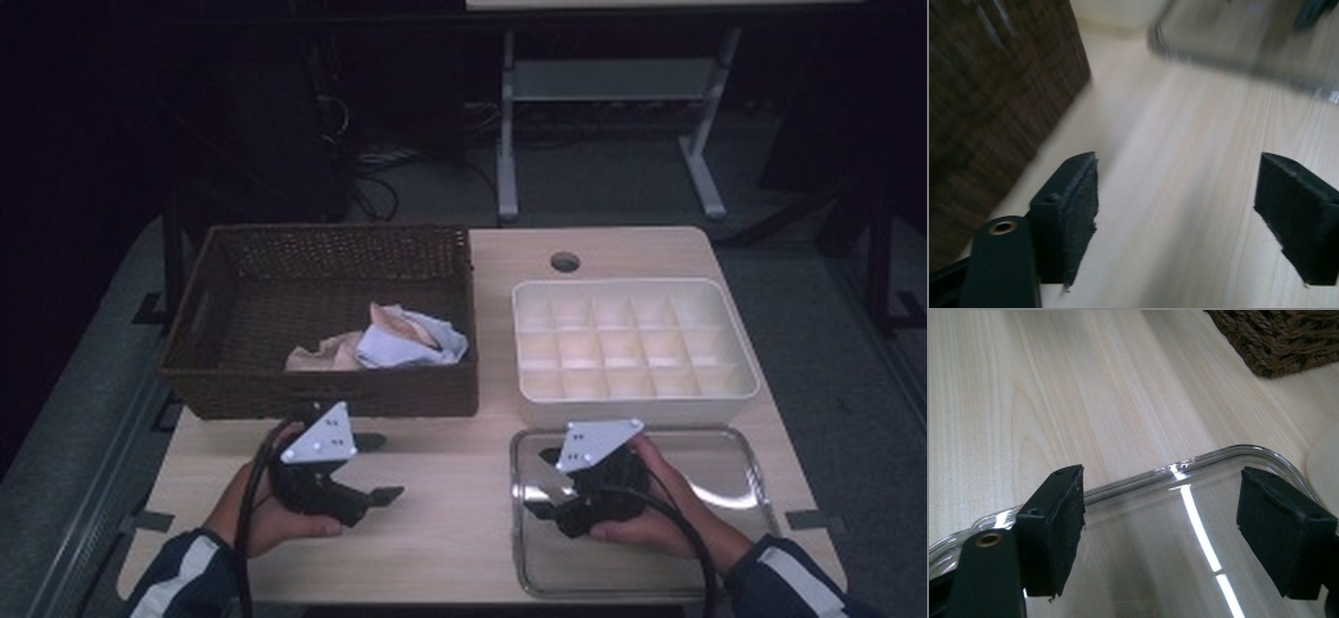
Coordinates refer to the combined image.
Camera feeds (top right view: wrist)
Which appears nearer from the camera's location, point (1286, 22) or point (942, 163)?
point (942, 163)

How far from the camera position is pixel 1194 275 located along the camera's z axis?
153 mm

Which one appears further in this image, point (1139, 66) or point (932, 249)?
point (1139, 66)

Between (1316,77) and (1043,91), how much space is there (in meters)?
0.211

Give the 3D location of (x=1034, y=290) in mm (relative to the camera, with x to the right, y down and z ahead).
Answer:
(-18, 24, 51)

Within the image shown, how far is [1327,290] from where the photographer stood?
0.140 meters

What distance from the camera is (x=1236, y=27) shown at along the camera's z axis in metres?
0.254

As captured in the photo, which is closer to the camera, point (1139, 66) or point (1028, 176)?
point (1028, 176)

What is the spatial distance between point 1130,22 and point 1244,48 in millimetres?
108

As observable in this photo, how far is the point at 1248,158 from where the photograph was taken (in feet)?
0.609

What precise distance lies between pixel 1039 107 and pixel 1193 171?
11.3cm

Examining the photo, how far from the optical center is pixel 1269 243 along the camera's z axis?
157mm

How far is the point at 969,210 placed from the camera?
164mm

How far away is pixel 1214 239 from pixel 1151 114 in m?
0.102

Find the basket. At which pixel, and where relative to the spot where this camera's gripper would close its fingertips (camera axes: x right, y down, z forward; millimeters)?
(963, 121), offset (-103, -24, 33)

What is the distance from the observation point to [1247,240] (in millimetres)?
159

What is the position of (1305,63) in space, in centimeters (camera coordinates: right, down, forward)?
(14.4, -7.6, 22.2)

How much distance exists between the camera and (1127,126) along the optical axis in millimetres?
210
